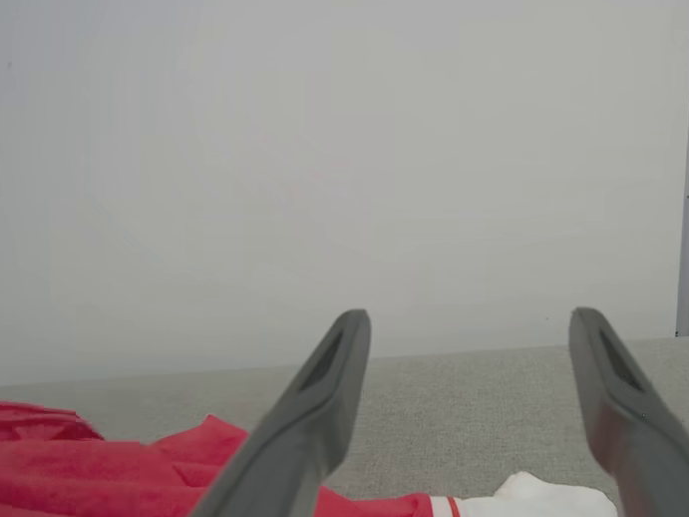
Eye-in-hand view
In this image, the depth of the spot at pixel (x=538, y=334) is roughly 621 mm.
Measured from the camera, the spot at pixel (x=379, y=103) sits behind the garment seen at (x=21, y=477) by 255 mm.
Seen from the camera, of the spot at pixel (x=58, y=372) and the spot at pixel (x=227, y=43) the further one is the spot at pixel (x=58, y=372).
